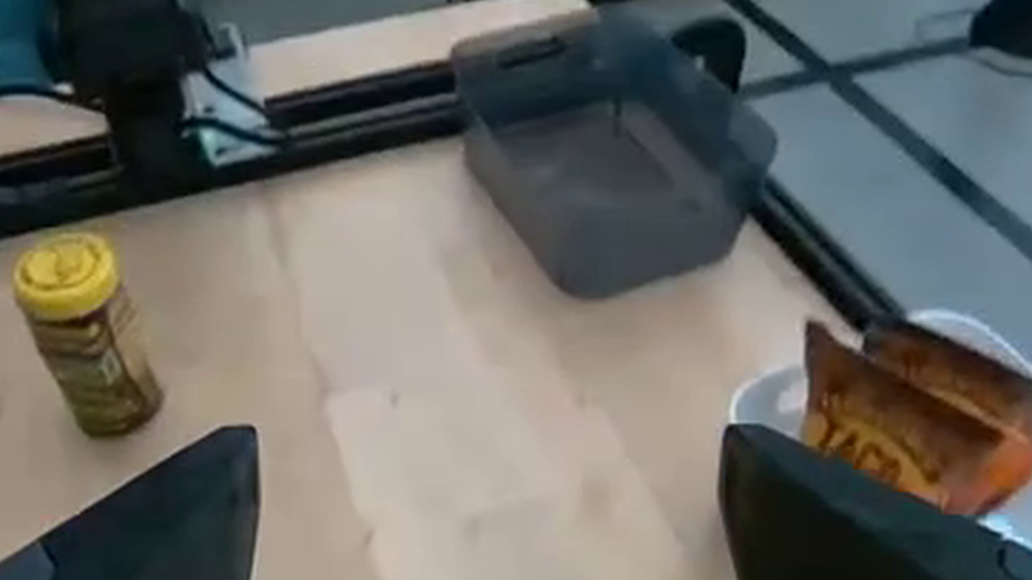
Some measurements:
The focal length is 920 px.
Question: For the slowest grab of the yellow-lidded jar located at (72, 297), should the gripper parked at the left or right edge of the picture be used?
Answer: Right.

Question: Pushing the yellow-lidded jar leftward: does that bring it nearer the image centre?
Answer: No.

